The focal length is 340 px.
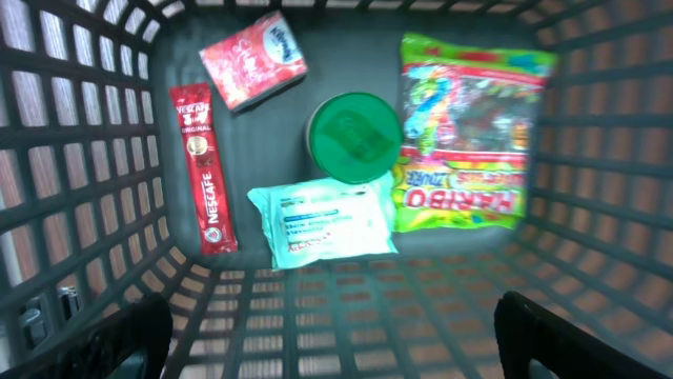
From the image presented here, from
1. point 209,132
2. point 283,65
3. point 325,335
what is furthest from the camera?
point 209,132

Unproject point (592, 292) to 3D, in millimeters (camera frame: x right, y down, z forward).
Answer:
(198, 79, 262)

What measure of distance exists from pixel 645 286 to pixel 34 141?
38.3 cm

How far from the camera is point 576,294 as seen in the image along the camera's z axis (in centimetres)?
26.8

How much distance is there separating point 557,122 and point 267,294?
0.299 m

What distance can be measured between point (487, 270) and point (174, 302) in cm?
27.1

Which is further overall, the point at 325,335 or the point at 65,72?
the point at 325,335

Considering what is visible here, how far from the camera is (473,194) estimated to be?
0.320m

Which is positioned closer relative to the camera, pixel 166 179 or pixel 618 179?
pixel 618 179

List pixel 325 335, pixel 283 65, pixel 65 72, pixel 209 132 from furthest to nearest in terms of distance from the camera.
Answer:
pixel 209 132 → pixel 283 65 → pixel 325 335 → pixel 65 72

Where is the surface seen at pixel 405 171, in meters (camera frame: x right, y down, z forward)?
(0.063, -0.018, 0.316)

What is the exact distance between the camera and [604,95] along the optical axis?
264 millimetres

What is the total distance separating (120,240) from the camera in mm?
232

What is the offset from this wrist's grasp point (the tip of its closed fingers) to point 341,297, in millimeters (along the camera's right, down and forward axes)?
(4, 54, 185)

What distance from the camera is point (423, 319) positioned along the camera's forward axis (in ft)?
0.834

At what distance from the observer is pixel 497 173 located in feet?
1.037

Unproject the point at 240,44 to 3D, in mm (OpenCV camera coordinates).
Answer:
(-78, -116, 272)

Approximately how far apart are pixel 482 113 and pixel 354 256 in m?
0.179

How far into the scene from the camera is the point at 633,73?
242mm

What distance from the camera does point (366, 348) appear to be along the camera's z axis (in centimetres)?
22.7

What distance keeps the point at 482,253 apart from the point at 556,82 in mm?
173

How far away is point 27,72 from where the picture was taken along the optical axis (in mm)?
164

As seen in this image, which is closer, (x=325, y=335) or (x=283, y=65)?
(x=325, y=335)

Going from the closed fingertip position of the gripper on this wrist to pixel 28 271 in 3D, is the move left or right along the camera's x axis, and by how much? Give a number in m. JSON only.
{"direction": "left", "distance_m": 0.146}

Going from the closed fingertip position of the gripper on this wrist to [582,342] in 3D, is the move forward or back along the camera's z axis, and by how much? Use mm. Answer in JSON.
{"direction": "back", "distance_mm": 30}

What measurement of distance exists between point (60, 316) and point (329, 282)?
0.186 metres

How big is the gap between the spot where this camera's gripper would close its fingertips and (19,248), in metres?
0.159
